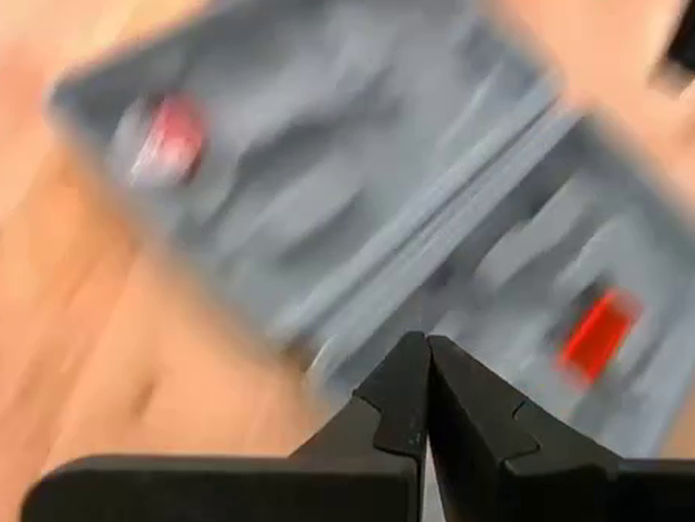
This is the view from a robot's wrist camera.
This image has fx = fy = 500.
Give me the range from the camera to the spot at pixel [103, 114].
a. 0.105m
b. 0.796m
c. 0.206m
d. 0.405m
c

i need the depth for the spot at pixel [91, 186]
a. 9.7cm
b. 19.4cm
b

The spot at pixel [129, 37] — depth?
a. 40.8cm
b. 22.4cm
b

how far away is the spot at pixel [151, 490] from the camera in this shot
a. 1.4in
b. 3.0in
a

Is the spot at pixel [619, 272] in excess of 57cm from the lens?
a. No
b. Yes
a

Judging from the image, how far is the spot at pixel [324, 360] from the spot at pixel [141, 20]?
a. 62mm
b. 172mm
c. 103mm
b

